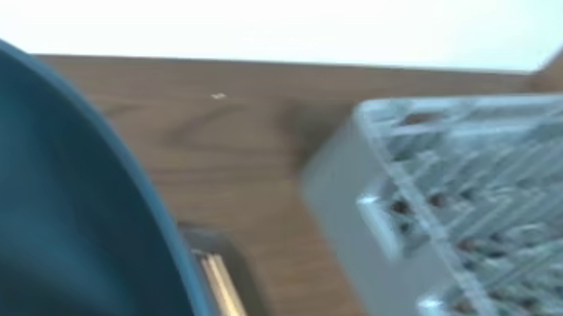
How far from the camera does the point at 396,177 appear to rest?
1.388ft

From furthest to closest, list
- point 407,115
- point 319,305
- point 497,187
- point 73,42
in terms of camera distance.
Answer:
point 497,187 > point 407,115 > point 73,42 > point 319,305

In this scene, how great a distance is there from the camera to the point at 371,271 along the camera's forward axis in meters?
0.445

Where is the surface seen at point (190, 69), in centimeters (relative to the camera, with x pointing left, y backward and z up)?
(9.5, -55.7, 9.0)

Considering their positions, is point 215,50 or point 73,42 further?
point 215,50

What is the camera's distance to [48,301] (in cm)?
11.9

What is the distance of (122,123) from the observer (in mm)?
469

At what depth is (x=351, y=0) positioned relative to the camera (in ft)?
1.984

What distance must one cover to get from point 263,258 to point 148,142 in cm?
14.3

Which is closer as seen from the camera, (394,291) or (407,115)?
(394,291)

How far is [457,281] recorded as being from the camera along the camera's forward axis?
38.4 centimetres

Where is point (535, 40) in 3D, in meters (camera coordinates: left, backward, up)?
(-0.367, -0.837, 0.167)

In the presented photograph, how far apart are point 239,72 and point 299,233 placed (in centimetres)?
20.2

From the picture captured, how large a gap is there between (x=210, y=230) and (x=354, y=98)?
287mm

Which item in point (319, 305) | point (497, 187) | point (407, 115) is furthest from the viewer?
point (497, 187)

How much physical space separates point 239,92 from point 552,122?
375 mm

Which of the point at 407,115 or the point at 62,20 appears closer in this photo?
the point at 62,20

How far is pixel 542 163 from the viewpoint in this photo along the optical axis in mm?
650

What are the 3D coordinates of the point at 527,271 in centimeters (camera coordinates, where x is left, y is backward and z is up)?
(-24.5, -55.2, -11.5)

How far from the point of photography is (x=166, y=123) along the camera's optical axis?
49.3 cm

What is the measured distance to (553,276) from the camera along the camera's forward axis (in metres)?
0.568

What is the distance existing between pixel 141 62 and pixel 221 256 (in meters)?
0.224

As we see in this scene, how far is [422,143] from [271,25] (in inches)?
7.83
